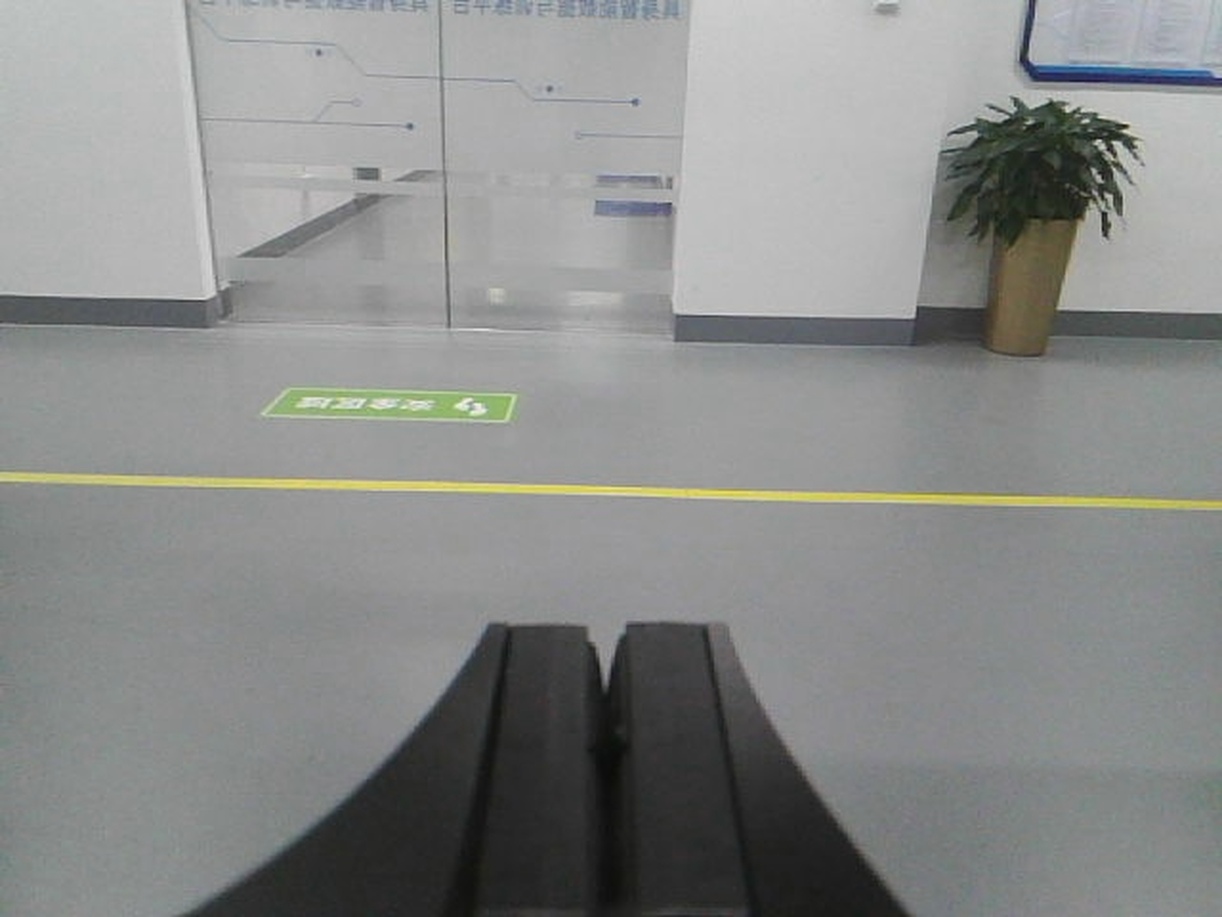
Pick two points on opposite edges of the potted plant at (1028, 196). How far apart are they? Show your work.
True size ≈ 81.8 cm
Edge pixels: (985, 320), (1061, 102)
Apparent size = √((1061 - 985)² + (320 - 102)²) = 231 px
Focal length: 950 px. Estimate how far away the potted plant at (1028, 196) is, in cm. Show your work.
Depth = focal length · true size / apparent size = 950 · 81.8 / 231 = 336.4 cm
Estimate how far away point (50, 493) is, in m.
2.297
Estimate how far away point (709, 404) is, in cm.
300.6
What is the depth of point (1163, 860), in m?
1.298
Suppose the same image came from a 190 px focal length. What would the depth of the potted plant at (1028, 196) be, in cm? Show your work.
Depth = focal length · true size / apparent size = 190 · 81.8 / 231 = 67.3 cm
